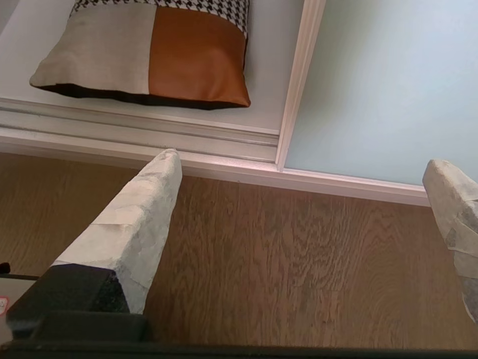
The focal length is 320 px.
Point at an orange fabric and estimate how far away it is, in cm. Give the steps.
Location: (198, 43)
Endpoints: (150, 50), (243, 61)
Span in the image = sqrt((243 - 150)^2 + (61 - 50)^2) = 94 px
True span ≈ 18.3 cm
Depth = focal length * true span / span in the image = 320 * 18.3 / 94 = 62.3 cm
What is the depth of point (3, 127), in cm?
68.3
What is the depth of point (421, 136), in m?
0.502
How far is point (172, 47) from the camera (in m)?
0.630
